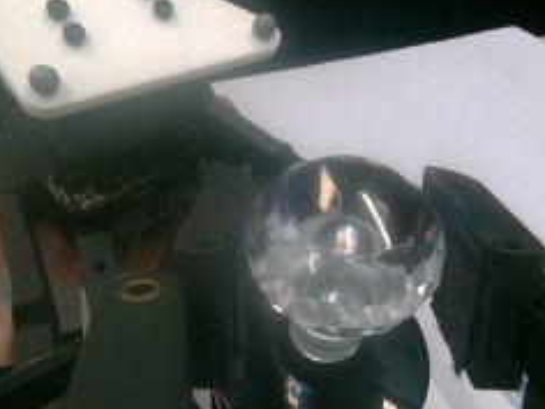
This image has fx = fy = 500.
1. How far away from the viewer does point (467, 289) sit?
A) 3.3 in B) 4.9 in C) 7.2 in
A
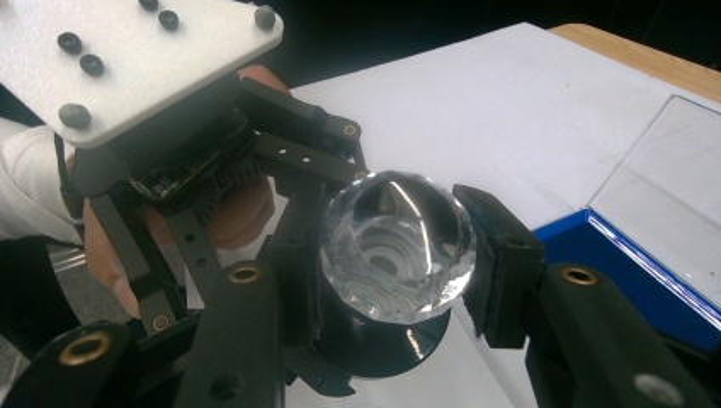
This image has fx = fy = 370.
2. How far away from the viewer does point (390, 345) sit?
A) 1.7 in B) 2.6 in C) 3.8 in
C
